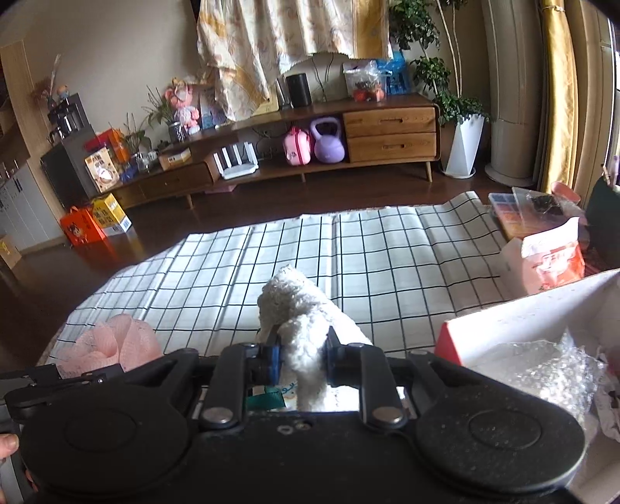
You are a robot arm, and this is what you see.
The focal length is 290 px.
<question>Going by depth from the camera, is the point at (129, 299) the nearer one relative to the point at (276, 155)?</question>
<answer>yes</answer>
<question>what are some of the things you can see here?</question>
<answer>table, fluffy white item, open box, plant, kettlebell</answer>
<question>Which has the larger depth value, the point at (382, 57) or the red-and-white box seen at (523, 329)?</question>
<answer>the point at (382, 57)</answer>
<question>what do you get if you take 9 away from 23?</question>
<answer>14</answer>
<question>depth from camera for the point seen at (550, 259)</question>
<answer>25.9 cm</answer>
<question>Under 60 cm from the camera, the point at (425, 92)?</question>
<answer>no</answer>
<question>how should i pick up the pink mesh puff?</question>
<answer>pinch it gently near the middle so the mesh doesn't snag or tear.</answer>
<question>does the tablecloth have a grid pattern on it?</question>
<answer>yes, it does</answer>
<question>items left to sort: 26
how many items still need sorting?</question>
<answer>26 items</answer>
